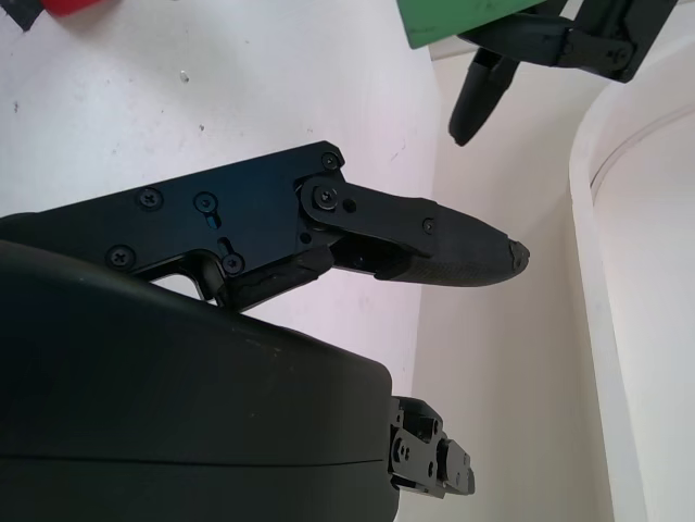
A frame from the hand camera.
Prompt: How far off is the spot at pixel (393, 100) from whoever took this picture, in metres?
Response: 0.575 metres

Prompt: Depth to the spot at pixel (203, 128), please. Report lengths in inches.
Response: 9.3 inches

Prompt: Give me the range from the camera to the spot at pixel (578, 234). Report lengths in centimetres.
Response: 64.8 centimetres

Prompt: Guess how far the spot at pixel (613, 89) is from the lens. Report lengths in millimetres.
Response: 917 millimetres

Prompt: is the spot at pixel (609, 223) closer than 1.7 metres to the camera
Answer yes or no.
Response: Yes

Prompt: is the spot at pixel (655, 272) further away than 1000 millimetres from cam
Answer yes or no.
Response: No

